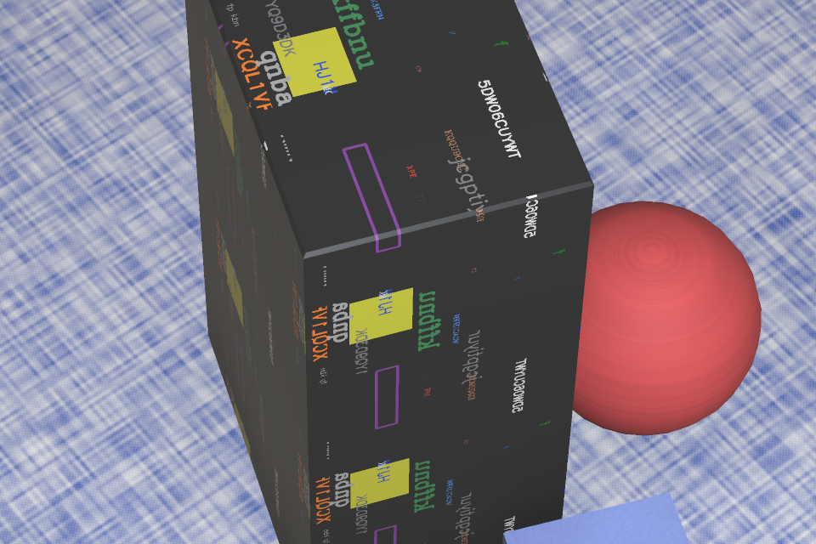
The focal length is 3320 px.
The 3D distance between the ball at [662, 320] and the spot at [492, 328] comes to 0.090m.
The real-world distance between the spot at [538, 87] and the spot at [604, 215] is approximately 0.122m.
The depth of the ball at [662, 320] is 0.778m.
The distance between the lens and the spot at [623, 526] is 0.759m.
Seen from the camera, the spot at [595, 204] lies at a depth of 0.861m.
